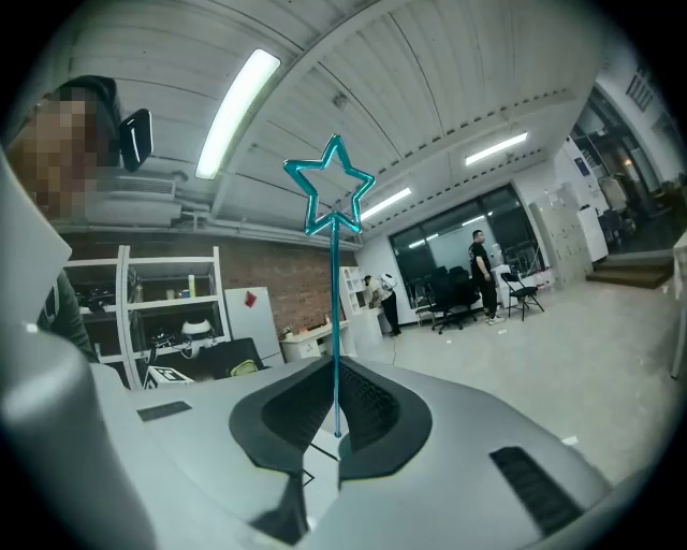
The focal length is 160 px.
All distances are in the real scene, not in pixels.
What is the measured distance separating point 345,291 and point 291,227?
6.351ft

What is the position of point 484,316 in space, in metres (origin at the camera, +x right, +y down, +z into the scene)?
(2.895, 0.798, 2.590)

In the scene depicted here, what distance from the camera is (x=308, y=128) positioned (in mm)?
1407

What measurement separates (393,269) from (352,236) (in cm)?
160.8

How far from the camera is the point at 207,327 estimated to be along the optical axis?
138.4 cm

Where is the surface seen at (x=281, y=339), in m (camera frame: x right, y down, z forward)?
(-1.005, 1.077, 2.572)

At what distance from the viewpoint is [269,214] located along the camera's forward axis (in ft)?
9.052

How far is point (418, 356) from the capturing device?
2.185 metres

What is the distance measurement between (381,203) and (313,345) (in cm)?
265.5

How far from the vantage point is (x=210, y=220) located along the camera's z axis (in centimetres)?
184.9

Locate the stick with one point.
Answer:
(334,312)

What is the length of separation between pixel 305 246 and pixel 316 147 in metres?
2.266

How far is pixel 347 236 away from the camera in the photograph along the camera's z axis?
479.9 centimetres

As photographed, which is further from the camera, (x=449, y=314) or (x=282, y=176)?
(x=449, y=314)

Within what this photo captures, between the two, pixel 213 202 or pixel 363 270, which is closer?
pixel 213 202

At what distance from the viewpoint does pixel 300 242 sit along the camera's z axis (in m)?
3.327

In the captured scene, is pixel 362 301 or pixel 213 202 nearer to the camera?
pixel 213 202

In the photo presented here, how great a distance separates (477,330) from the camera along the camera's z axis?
7.189ft
